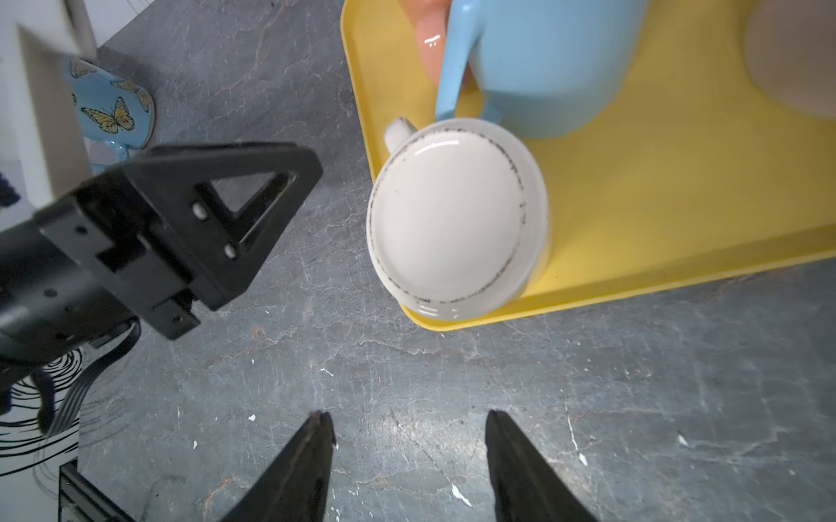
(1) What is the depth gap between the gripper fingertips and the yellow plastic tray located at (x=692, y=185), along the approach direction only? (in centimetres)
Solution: 8.3 cm
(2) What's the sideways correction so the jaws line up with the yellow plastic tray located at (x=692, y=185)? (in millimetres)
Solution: 145 mm to the right
